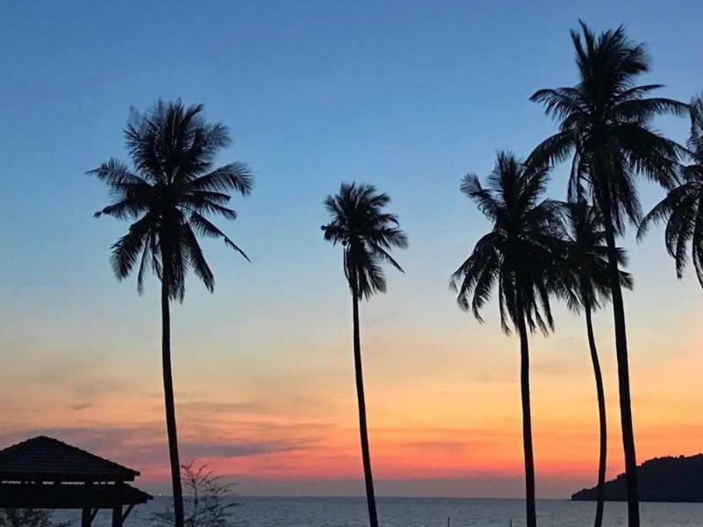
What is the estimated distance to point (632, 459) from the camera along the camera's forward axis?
2399 centimetres

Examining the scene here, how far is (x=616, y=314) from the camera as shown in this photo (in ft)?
81.1

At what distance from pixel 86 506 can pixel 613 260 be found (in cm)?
2140

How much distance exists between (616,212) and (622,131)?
268cm

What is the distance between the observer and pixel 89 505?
32607 mm

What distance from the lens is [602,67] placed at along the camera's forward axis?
25363 millimetres

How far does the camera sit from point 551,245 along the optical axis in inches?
1153

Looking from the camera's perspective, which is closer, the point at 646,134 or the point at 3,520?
the point at 646,134

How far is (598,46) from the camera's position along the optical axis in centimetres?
2563

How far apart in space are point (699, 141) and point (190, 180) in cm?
1955

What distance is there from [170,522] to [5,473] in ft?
53.5

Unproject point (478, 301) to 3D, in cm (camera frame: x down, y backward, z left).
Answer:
(137, -3103, -465)

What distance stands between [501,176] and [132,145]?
14.8 metres

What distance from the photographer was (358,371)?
35478 millimetres

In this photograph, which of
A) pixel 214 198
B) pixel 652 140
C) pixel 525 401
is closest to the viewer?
pixel 652 140

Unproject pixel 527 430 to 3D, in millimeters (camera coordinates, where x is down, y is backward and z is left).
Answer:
(5820, -29320, -6125)

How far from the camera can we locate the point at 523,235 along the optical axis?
96.8 feet

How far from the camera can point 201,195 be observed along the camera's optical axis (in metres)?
35.2

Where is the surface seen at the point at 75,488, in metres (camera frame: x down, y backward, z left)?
(8.35, -32.50, 10.14)

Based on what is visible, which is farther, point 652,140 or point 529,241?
point 529,241

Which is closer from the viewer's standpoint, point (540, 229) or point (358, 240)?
point (540, 229)

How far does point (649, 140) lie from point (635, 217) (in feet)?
9.19

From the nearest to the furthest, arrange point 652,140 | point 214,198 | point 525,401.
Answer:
point 652,140, point 525,401, point 214,198
